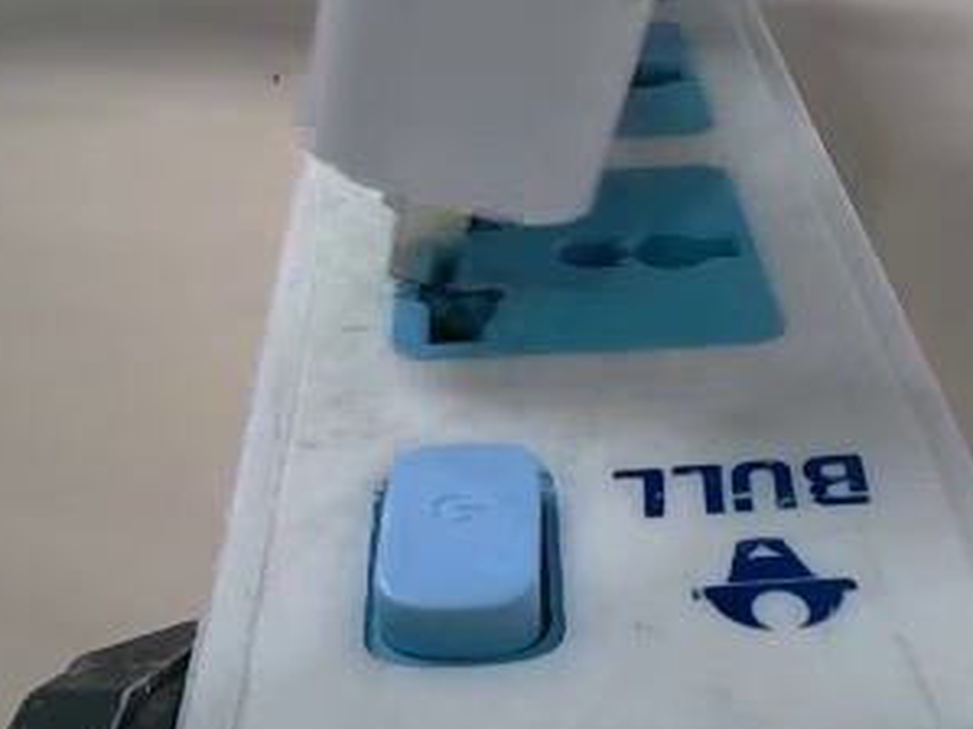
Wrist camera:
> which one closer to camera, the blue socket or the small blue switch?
The small blue switch
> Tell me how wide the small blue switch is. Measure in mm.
10 millimetres
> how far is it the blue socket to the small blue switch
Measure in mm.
38 millimetres
